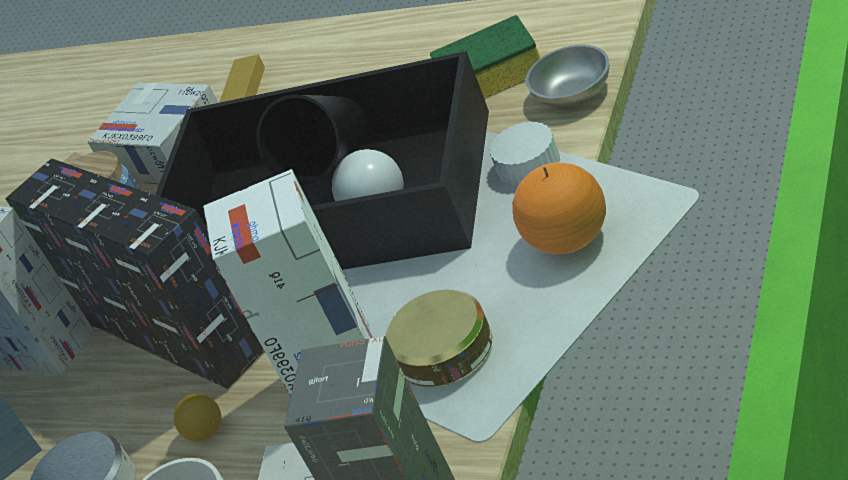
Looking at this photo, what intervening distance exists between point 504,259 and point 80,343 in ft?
1.367

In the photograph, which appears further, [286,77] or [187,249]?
[286,77]

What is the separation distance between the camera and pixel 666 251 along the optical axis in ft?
8.346

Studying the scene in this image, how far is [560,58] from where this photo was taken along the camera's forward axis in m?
1.477

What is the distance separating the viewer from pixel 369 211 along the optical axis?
1.321 meters

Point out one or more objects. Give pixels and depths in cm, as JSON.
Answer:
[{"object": "can", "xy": [439, 337], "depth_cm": 121.2}, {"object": "ball", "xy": [197, 417], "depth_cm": 124.1}]

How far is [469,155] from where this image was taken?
4.540 feet

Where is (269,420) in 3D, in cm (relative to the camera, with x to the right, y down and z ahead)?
(-13.0, 15.2, 125.9)

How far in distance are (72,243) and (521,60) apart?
48.0cm

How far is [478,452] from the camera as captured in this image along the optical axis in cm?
115.7

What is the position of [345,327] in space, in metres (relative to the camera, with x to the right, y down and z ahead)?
(-0.062, 0.070, 1.190)

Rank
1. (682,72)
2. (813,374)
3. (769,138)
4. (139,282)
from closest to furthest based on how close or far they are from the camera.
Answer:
(813,374) → (139,282) → (769,138) → (682,72)

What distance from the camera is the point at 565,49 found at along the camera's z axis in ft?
4.832

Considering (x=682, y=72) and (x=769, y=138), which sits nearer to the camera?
(x=769, y=138)

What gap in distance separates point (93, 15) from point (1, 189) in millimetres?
2315

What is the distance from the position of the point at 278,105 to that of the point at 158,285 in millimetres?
237

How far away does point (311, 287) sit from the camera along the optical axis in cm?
115.9

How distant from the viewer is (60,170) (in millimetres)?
1340
